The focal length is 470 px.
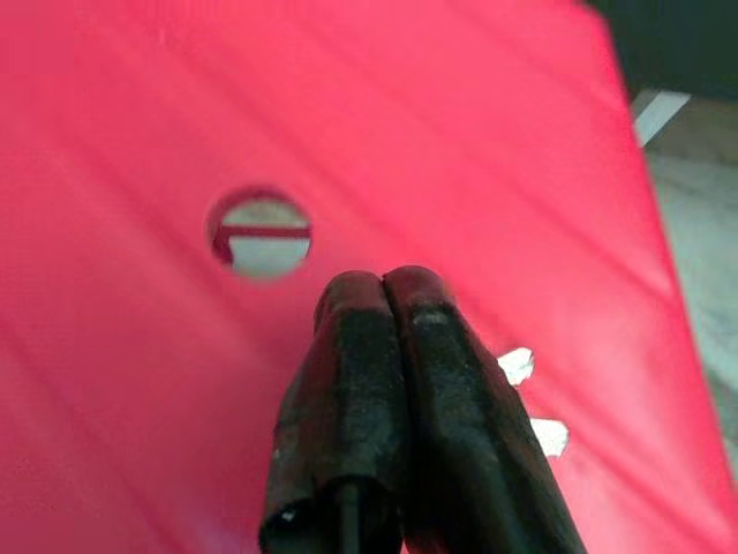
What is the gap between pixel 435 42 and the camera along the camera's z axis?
0.158 meters

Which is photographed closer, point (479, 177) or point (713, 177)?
point (479, 177)

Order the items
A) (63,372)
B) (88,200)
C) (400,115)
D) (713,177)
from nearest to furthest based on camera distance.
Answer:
(63,372)
(88,200)
(400,115)
(713,177)

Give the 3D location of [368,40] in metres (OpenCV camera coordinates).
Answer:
(-0.001, -0.077, 0.155)

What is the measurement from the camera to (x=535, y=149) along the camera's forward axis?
0.145 meters

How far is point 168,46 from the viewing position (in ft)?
0.485

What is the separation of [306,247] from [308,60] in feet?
0.218

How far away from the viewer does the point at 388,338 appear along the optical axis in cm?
6.6

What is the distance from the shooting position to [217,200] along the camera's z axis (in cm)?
12.8

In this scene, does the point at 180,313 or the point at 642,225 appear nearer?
the point at 180,313

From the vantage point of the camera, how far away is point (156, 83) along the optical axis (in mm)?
142

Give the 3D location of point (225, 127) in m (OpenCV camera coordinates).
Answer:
(-0.044, -0.043, 0.138)

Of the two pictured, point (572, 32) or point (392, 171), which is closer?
point (392, 171)

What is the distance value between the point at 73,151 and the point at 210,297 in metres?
0.061

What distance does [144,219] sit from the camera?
123 mm

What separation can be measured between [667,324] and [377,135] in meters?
0.096

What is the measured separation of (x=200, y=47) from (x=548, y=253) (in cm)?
12.5

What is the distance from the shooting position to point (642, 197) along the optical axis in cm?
13.9

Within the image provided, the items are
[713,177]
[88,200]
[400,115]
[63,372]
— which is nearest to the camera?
[63,372]

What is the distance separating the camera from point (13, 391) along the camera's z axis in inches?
3.97

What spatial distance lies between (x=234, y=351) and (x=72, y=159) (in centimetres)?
7.4

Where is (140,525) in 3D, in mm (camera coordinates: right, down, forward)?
(-45, 49, 90)

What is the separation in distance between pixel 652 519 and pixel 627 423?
2.0cm
